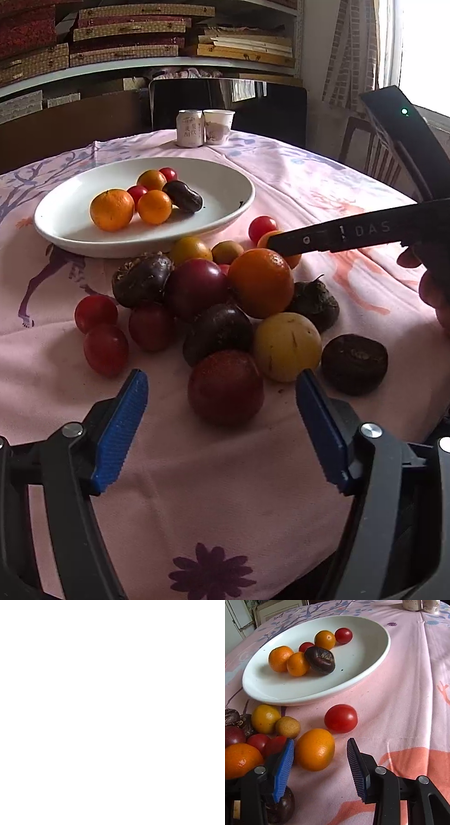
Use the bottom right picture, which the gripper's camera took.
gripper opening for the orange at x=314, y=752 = 3.3 centimeters
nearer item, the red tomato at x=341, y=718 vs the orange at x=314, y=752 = The orange
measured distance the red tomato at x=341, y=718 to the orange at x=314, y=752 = 4.4 centimeters
